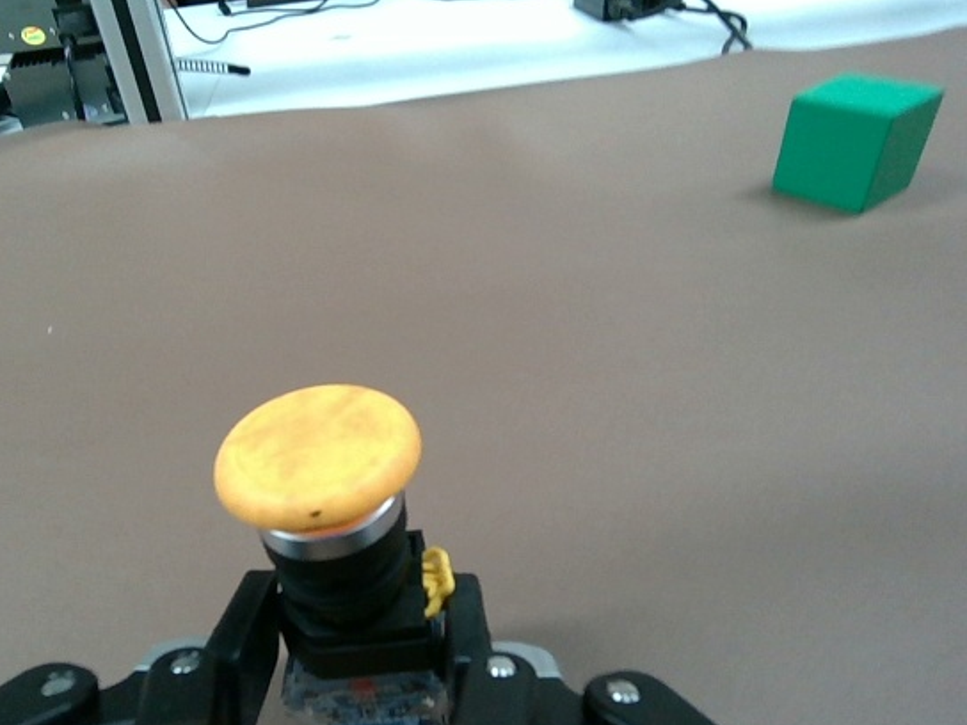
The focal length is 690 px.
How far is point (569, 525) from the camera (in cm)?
20.6
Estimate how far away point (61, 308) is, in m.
0.341
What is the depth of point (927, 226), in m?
0.327
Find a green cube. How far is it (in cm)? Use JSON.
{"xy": [857, 130], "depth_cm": 32.5}
